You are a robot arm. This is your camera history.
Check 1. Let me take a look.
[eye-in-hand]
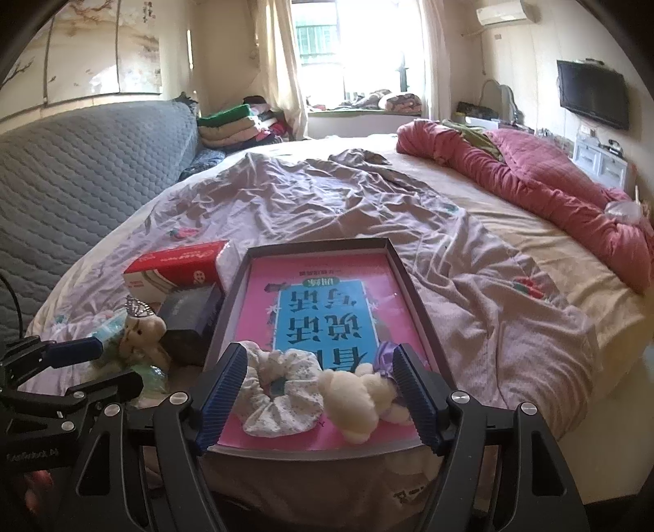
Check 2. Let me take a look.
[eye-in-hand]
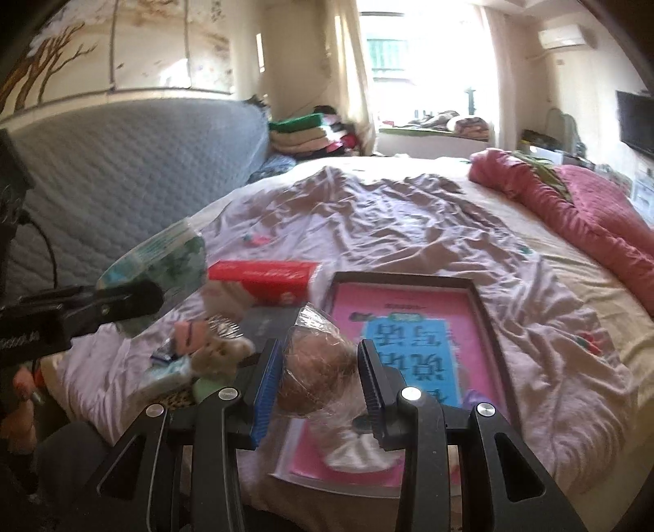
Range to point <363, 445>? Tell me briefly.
About 18.0 cm.

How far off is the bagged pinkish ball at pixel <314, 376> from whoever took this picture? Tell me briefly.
Looks like 10.9 cm.

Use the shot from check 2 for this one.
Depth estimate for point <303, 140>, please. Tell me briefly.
About 175.6 cm.

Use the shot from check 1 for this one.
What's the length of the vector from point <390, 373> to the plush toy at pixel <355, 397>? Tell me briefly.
Close to 3.9 cm.

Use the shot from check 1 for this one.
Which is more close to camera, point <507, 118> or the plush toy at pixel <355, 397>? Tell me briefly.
It's the plush toy at pixel <355, 397>.

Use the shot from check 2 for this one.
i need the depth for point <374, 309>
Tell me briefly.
About 35.4 cm.

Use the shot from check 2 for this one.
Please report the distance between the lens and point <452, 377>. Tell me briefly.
Point <452, 377> sits about 24.5 cm away.

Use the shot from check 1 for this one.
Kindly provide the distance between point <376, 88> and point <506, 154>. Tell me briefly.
Roughly 309.1 cm in a straight line.

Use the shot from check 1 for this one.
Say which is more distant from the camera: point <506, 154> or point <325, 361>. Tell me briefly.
Point <506, 154>.

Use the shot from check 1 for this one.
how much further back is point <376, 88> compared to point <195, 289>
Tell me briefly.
That's about 251.5 cm.

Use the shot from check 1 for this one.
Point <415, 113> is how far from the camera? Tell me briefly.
The camera is 246.0 cm from point <415, 113>.

